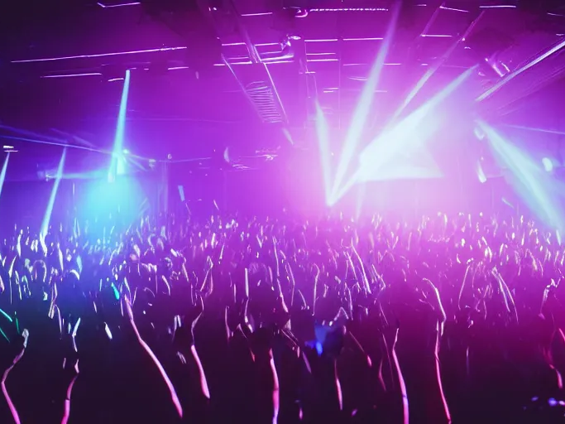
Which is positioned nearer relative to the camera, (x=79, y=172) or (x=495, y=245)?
(x=495, y=245)

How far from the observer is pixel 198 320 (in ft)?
11.0

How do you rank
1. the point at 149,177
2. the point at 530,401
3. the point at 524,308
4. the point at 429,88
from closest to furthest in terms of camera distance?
the point at 530,401, the point at 524,308, the point at 429,88, the point at 149,177

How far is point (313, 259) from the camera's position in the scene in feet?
16.3

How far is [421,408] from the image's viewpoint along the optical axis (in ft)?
8.70

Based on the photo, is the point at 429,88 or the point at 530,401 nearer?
the point at 530,401

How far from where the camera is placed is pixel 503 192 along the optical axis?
10.9 metres

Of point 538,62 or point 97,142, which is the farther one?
point 97,142

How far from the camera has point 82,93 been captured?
7677mm

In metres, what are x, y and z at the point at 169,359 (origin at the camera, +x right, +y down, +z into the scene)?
(-0.84, 1.10, 3.19)

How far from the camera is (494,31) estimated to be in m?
5.00

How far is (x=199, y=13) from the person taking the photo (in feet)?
13.5

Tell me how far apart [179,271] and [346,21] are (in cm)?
331

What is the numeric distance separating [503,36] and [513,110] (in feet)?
12.5

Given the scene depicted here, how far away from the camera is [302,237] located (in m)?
6.76

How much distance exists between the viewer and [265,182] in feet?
45.2

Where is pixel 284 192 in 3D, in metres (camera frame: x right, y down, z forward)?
(0.05, -0.62, 13.64)

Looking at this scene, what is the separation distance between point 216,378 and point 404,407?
4.13 ft

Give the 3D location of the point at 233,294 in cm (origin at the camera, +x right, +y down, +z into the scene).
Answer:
(-40, 67, 349)

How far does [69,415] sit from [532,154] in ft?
31.1

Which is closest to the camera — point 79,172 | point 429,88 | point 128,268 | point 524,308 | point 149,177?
point 524,308

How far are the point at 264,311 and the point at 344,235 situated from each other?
3.89 meters

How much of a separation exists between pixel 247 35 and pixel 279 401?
158 inches
